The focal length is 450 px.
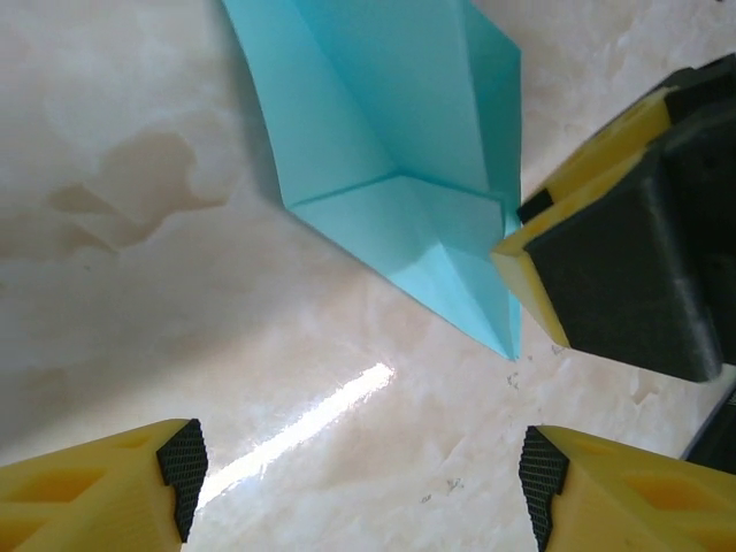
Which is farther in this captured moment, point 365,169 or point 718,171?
point 365,169

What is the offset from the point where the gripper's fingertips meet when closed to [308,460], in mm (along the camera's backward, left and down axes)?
(-65, 19, 29)

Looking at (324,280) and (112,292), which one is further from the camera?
(324,280)

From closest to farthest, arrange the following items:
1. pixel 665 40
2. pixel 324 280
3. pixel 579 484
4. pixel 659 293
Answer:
pixel 579 484, pixel 659 293, pixel 324 280, pixel 665 40

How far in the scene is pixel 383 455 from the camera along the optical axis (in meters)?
0.176

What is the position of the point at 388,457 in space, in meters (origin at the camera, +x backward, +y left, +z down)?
(-0.177, -0.011, 0.070)

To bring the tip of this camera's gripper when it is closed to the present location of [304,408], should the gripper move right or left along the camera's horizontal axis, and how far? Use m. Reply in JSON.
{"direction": "left", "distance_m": 0.020}

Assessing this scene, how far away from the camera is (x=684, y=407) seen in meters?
0.319

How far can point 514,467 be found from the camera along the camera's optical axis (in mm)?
218

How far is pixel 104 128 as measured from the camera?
124 millimetres

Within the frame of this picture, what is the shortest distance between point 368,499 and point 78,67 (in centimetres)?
17.0

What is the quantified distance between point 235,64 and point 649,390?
1.001ft

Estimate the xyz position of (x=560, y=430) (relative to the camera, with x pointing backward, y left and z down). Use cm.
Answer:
(-8.5, -3.8, 2.9)

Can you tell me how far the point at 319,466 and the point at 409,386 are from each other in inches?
1.86

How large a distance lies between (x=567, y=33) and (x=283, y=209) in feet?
0.640

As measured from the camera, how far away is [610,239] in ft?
0.348

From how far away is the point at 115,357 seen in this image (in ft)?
0.412

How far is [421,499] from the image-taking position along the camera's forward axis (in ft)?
0.613

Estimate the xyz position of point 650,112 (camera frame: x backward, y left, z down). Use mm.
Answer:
(-137, -89, -52)

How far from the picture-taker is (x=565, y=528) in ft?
0.251

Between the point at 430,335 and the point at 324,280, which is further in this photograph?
the point at 430,335

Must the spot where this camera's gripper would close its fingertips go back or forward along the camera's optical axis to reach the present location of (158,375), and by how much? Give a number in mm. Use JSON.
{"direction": "forward", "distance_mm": 38}

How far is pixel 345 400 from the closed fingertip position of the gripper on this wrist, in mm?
74

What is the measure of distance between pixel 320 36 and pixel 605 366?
0.233 metres

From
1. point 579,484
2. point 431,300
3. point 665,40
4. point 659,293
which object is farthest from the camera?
point 665,40

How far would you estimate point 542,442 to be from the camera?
0.280ft

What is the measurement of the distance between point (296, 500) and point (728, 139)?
0.156 meters
